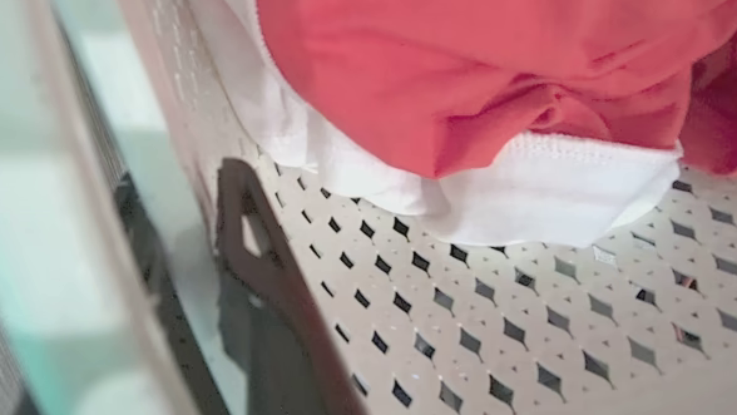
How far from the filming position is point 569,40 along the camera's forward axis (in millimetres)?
149

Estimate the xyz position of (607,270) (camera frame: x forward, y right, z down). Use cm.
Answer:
(20.4, 6.7, 1.7)

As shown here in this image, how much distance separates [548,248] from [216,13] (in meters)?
0.131

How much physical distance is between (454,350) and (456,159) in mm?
52

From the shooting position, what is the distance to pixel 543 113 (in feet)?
0.594

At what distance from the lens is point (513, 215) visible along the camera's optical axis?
0.652ft

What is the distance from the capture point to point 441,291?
0.195 metres

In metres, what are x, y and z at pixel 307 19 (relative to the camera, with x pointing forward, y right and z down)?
(0.119, -0.011, -0.037)

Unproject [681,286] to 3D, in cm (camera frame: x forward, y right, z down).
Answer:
(20.4, 8.6, 2.1)

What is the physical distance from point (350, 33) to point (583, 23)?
0.053 metres

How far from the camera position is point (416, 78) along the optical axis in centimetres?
15.0

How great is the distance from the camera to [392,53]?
0.462 feet

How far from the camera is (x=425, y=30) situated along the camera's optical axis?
136 millimetres

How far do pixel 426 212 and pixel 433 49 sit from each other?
7.0 cm

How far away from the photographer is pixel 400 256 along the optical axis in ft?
0.654

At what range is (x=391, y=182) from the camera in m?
0.189
